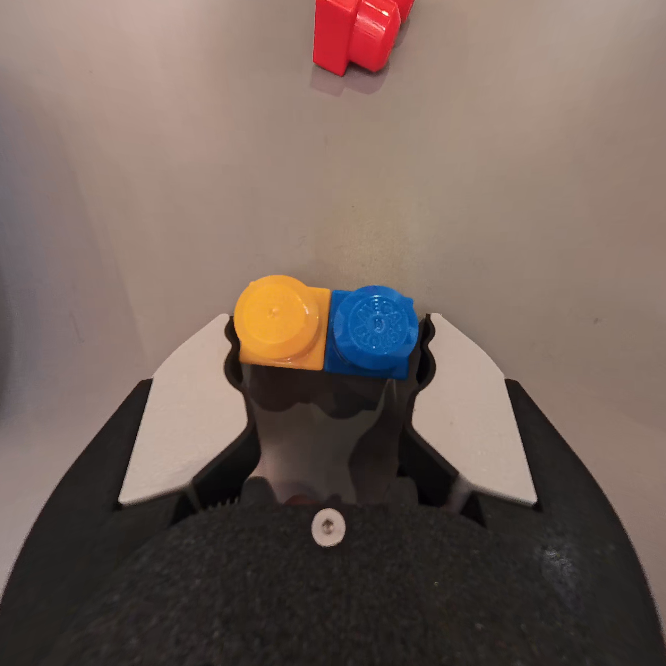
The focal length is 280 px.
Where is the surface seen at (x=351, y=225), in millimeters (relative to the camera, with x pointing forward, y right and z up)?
(150, 10, 58)

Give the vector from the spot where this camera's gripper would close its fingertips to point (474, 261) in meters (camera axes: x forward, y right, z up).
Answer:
(0.004, 0.075, 0.028)

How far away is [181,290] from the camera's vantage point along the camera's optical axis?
0.475 ft

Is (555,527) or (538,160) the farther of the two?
(538,160)

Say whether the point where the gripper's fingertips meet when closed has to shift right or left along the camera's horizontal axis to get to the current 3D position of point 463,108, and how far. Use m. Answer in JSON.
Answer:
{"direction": "right", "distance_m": 0.076}

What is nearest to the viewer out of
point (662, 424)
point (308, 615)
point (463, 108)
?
point (308, 615)

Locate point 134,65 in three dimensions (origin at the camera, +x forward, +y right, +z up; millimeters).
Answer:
(162, -115, 155)

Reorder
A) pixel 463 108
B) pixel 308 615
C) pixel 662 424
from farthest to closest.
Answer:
pixel 463 108, pixel 662 424, pixel 308 615

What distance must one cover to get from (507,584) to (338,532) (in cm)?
2.7

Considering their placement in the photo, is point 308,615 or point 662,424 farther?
point 662,424

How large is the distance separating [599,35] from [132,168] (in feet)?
0.925

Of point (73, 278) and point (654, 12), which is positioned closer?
point (73, 278)

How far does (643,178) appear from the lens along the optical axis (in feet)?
0.503

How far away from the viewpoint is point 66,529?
0.052 metres

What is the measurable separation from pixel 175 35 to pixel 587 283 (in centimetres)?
27.2

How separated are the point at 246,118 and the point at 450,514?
0.201 m

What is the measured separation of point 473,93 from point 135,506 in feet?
0.770

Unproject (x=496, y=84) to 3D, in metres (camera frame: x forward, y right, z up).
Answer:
(0.161, 0.094, 0.143)

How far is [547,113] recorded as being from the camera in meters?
0.159

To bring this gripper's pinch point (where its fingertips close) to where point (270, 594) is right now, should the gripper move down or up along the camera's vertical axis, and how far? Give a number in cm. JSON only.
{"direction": "down", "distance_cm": 4.8}

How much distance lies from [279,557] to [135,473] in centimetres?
3.9

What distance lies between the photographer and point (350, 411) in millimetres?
137

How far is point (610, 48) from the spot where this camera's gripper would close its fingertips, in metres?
0.229

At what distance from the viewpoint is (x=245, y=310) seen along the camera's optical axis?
0.288 ft

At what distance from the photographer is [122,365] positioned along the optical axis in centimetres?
14.0

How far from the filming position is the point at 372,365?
0.290ft

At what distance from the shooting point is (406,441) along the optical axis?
2.86 inches
